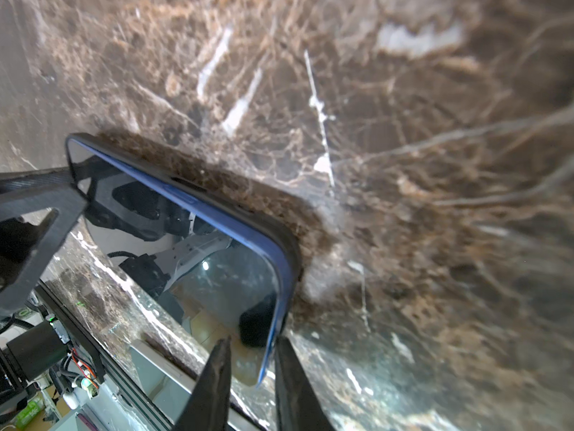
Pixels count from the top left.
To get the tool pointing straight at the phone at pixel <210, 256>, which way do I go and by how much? left 1.6 cm and up 2.6 cm
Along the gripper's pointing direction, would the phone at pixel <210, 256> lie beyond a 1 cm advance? yep
